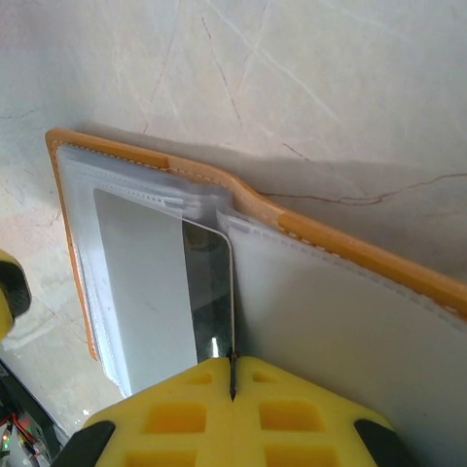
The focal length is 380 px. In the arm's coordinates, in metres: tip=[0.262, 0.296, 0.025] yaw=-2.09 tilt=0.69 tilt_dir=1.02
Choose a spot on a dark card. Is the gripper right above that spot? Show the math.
Dark card: pixel (209, 283)
Going straight down, the gripper lands at: (270, 344)
Error right in the picture ≈ -0.008 m
Error up in the picture ≈ 0.023 m
Picture right, in the arm's axes = (cos(yaw), sin(yaw)) = (cos(-2.09), sin(-2.09)) = (-0.496, -0.868)
Picture up, in the arm's axes = (-sin(yaw), cos(yaw)) = (0.868, -0.496)
Move = error right * picture right + error up * picture up = -0.008 * (-0.496, -0.868) + 0.023 * (0.868, -0.496) = (0.024, -0.004) m
Target = tip + move = (0.262, 0.296) + (0.024, -0.004) = (0.286, 0.292) m
Length of the move = sqrt(0.024^2 + (-0.004)^2) = 0.024 m
Lined up (within 0.02 m)? 0.024 >= 0.02, so no
